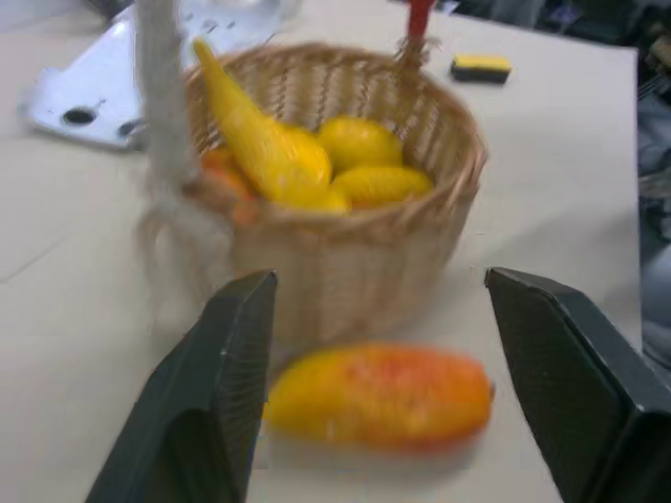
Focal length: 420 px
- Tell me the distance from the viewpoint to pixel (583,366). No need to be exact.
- 6 cm
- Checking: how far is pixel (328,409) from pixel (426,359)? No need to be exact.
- 6 cm
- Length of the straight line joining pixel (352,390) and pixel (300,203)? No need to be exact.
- 13 cm
